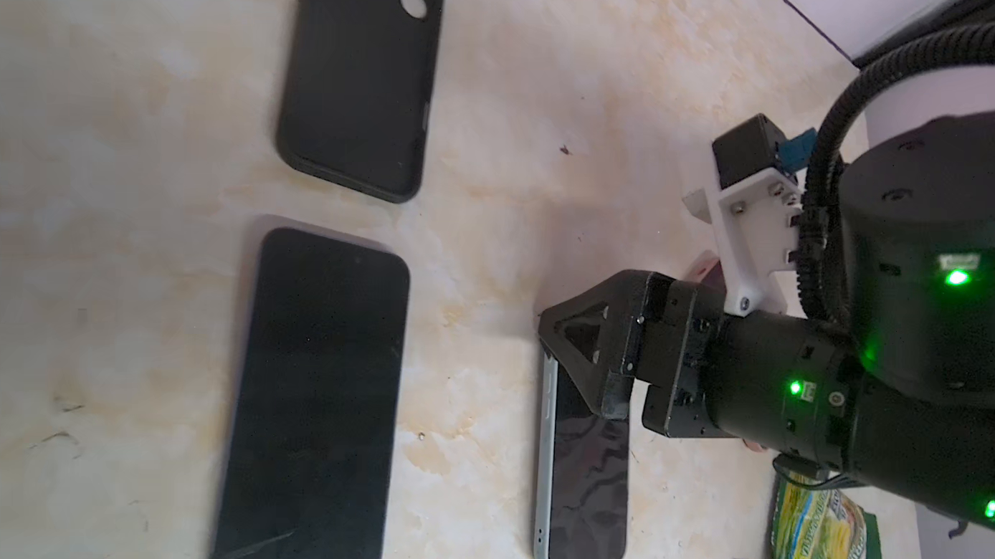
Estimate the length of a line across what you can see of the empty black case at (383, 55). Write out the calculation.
Real span ~ 8.0 cm
Opposite edges: (289, 43), (436, 63)
Span in the image = sqrt((436 - 289)**2 + (63 - 43)**2) = 148 px
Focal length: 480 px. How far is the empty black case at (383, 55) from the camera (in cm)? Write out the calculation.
Depth = focal length * real span / span in the image = 480 * 8.0 / 148 = 25.9 cm
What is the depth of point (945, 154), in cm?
13.7
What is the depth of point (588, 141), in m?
0.351
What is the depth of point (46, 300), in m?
0.176
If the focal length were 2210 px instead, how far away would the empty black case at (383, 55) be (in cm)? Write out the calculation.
Depth = focal length * real span / span in the image = 2210 * 8.0 / 148 = 119.5 cm
